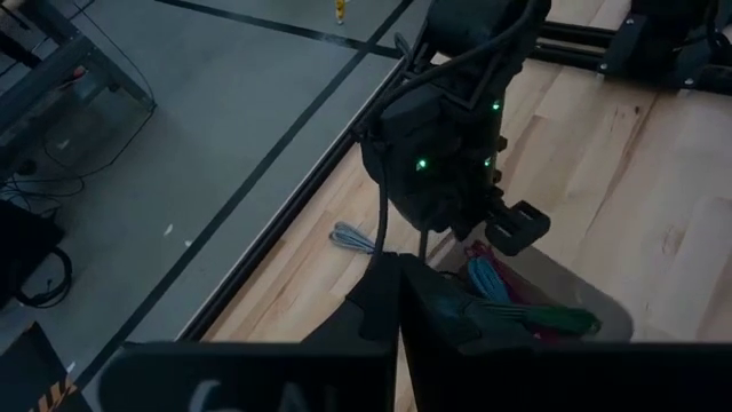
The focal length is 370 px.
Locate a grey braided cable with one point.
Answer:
(355,239)

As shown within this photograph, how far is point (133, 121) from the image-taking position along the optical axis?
97.03 inches

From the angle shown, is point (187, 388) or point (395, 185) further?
point (395, 185)

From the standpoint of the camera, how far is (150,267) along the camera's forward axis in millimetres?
1797

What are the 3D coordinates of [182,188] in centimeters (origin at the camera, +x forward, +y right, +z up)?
(200.3, -101.2, 11.5)

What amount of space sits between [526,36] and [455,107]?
65mm

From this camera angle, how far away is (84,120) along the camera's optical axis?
2638mm

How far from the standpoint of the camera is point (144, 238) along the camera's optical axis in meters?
1.901

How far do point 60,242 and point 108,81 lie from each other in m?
1.052

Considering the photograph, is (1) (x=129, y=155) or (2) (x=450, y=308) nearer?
(2) (x=450, y=308)

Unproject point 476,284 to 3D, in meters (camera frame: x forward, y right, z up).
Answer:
(0.464, 0.135, -0.094)

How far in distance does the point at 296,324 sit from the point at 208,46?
2.727 m

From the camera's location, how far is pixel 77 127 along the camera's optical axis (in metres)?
2.620

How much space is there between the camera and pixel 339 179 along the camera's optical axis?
631 mm

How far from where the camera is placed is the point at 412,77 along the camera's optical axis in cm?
29.9

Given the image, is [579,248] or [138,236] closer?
[579,248]

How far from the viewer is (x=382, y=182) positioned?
0.303 meters

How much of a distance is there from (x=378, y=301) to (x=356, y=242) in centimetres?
47.8
